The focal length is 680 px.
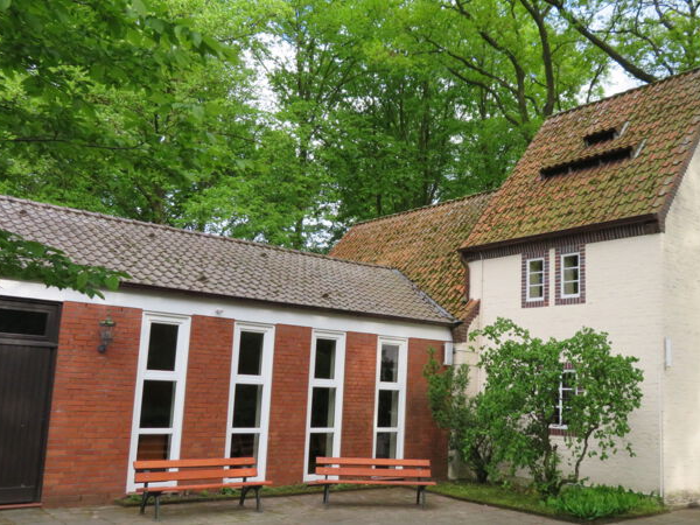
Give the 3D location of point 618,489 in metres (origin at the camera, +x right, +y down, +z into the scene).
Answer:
(4.71, 3.98, 11.66)

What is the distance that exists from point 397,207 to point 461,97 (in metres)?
5.66

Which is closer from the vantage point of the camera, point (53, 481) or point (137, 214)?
point (53, 481)

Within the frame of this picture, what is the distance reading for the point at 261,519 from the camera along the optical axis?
987cm

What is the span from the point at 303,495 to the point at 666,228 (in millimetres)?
8107

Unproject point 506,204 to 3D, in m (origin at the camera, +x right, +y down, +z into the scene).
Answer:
(3.74, -1.37, 16.03)

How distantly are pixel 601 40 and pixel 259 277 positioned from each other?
580 inches

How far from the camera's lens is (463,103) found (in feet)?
98.6

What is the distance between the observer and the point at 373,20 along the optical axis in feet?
90.0

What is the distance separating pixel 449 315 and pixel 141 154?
35.4 ft

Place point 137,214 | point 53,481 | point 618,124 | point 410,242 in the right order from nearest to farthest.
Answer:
1. point 53,481
2. point 618,124
3. point 410,242
4. point 137,214

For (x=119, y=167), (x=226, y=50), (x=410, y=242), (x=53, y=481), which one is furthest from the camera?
(x=410, y=242)

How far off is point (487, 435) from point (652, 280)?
14.0ft

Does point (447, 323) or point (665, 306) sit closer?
point (665, 306)

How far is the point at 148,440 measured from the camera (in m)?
11.2

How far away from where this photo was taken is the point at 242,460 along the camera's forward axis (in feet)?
36.5

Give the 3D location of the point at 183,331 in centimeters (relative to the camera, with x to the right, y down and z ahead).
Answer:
(-276, 116, 1170)

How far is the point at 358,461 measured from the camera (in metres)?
11.9

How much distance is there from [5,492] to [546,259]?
1037 centimetres

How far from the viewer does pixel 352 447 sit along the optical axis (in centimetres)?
1344

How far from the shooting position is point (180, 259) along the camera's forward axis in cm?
1283

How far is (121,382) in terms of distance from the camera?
10929mm
